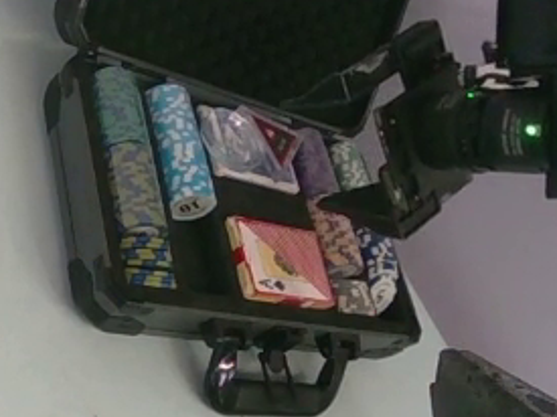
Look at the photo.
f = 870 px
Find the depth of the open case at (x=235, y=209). approximately 0.678 m
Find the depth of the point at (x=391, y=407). approximately 0.781 m
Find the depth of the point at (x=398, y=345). approximately 0.762 m
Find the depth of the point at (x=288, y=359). approximately 0.693 m
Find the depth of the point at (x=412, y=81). approximately 0.651 m
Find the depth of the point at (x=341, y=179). approximately 0.797 m
